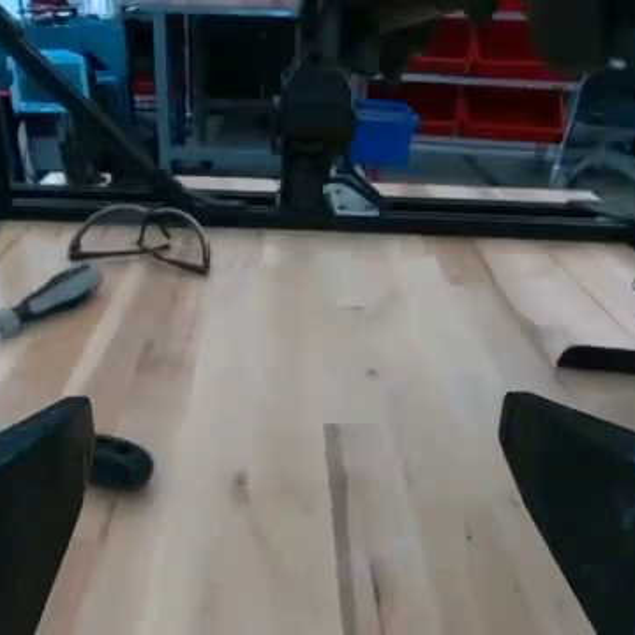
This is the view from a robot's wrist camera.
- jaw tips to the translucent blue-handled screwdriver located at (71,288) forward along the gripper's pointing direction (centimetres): 36
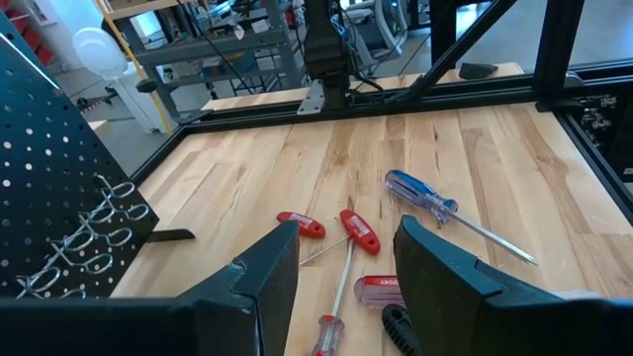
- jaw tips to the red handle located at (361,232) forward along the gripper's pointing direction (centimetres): 24
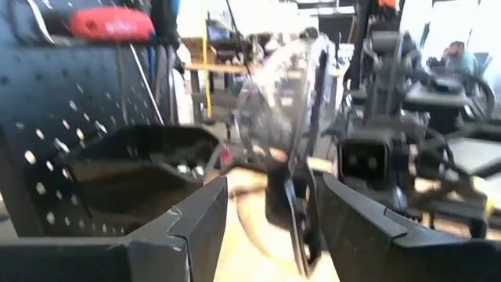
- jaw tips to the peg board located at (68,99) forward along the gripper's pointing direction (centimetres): 11
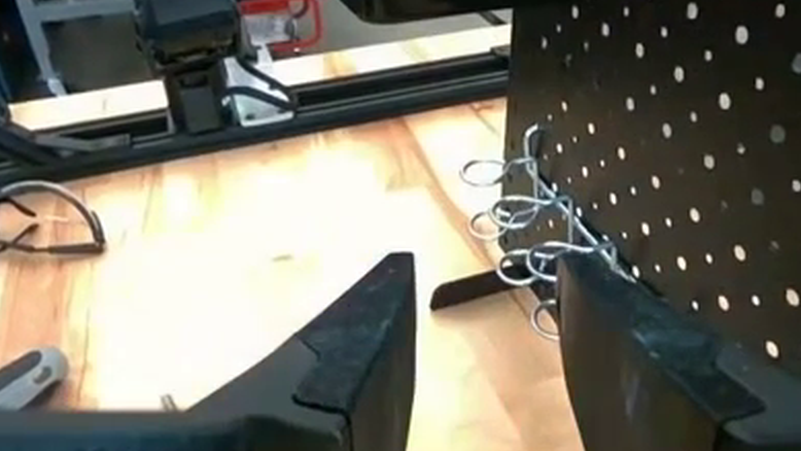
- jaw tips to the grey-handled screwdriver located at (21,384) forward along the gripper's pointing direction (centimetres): 21
